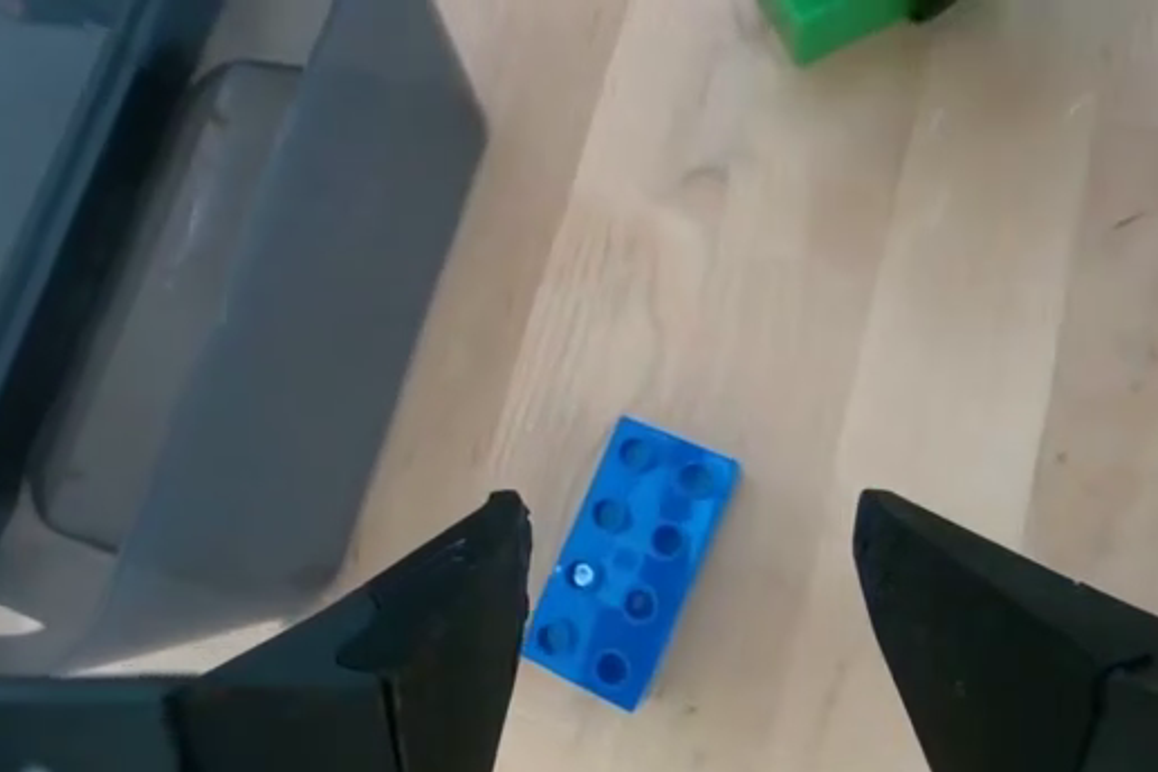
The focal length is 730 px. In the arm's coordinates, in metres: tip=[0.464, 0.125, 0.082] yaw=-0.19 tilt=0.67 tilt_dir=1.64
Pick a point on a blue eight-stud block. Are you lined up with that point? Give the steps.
Blue eight-stud block: pixel (633, 564)
Spot straight below the gripper: (734, 576)
Gap right in the picture ≈ -0.023 m
Gap up in the picture ≈ 0.002 m
Picture right, in the arm's axes = (cos(yaw), sin(yaw)) = (cos(-0.19), sin(-0.19)) = (0.982, -0.189)
Picture up, in the arm's axes = (-sin(yaw), cos(yaw)) = (0.189, 0.982)
Move = gap right × picture right + gap up × picture up = -0.023 × (0.982, -0.189) + 0.002 × (0.189, 0.982) = (-0.022, 0.006) m
New position = tip + move = (0.464, 0.125) + (-0.022, 0.006) = (0.442, 0.131) m
Distance to move = √((-0.022)² + 0.006²) = 0.023 m
Lined up (within 0.02 m)? 0.023 ≥ 0.02, so no
